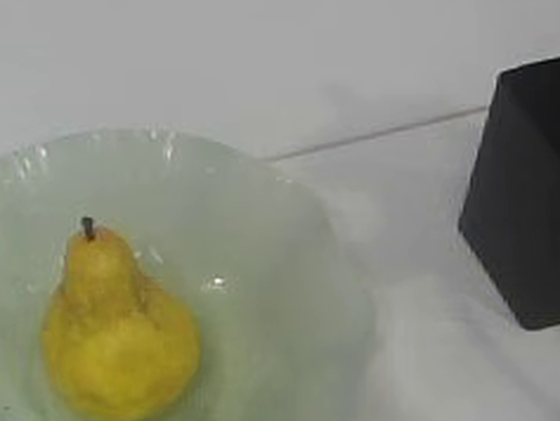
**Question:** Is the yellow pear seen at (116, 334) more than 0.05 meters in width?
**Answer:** Yes.

